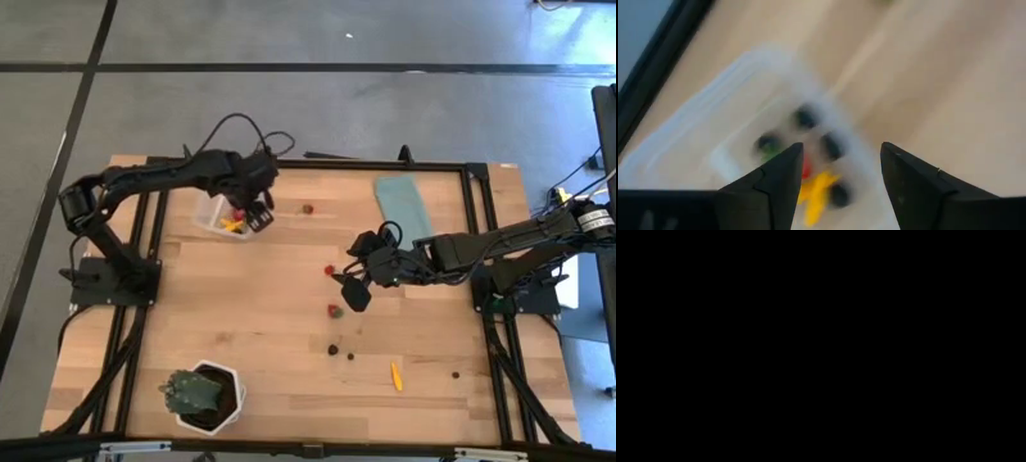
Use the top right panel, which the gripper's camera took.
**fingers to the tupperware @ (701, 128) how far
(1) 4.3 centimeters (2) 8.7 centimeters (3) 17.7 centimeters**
3

